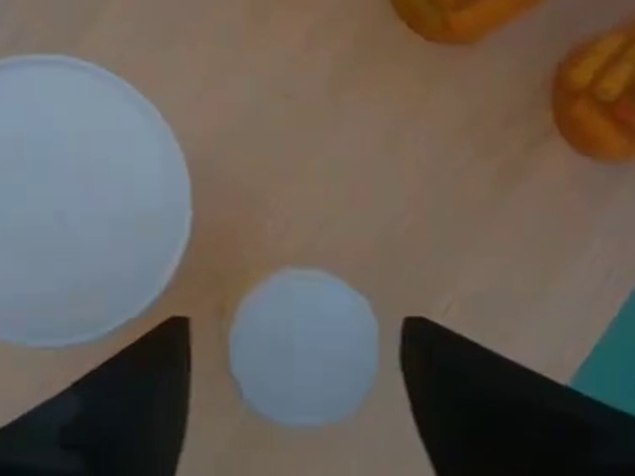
Side to side, the width of the small white-capped bottle at x=304, y=347 is about 2.5 cm.
The distance from the small white-capped bottle at x=304, y=347 to the larger white cap at x=41, y=197 is 4.7 cm.
